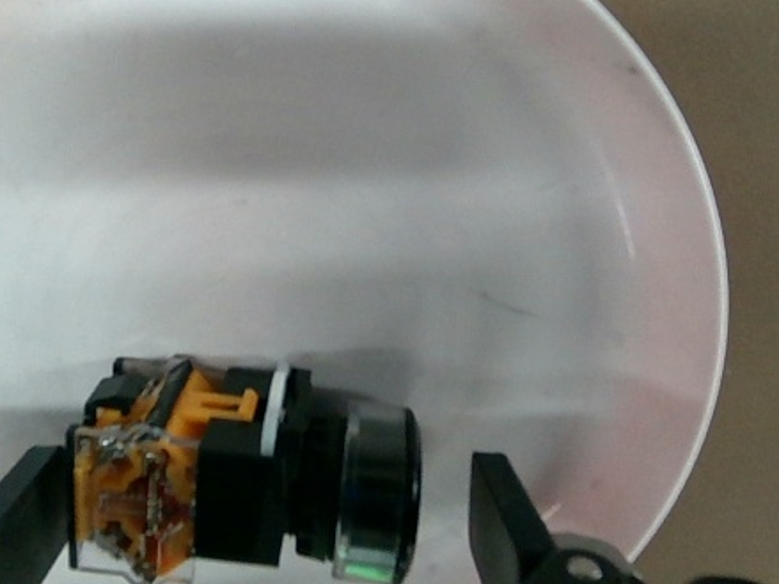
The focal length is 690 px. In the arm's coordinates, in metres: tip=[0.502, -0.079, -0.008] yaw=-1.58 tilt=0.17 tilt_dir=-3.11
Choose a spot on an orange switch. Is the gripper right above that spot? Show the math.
Orange switch: pixel (217, 473)
Going straight down, the gripper lands at: (274, 467)
Error right in the image ≈ -0.008 m
Error up in the image ≈ 0.022 m
Image right, in the arm's axes = (cos(yaw), sin(yaw)) = (cos(-1.58), sin(-1.58)) = (-0.009, -1.000)
Image up, in the arm's axes = (-sin(yaw), cos(yaw)) = (1.000, -0.009)
Move = error right × image right + error up × image up = -0.008 × (-0.009, -1.000) + 0.022 × (1.000, -0.009) = (0.022, 0.008) m
Goal = tip + move = (0.502, -0.079) + (0.022, 0.008) = (0.524, -0.071) m
Distance to move = √(0.022² + 0.008²) = 0.023 m
Lined up (within 0.02 m)? 0.023 ≥ 0.02, so no
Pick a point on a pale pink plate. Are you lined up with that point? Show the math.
Pale pink plate: pixel (279, 55)
Going straight down, the gripper lands at: (274, 467)
Error right in the image ≈ 0.004 m
Error up in the image ≈ 0.096 m
Image right, in the arm's axes = (cos(yaw), sin(yaw)) = (cos(-1.58), sin(-1.58)) = (-0.009, -1.000)
Image up, in the arm's axes = (-sin(yaw), cos(yaw)) = (1.000, -0.009)
Move = error right × image right + error up × image up = 0.004 × (-0.009, -1.000) + 0.096 × (1.000, -0.009) = (0.096, -0.005) m
Goal = tip + move = (0.502, -0.079) + (0.096, -0.005) = (0.598, -0.084) m
Distance to move = √(0.096² + (-0.005)²) = 0.096 m
Lined up (within 0.02 m)? 0.096 ≥ 0.02, so no
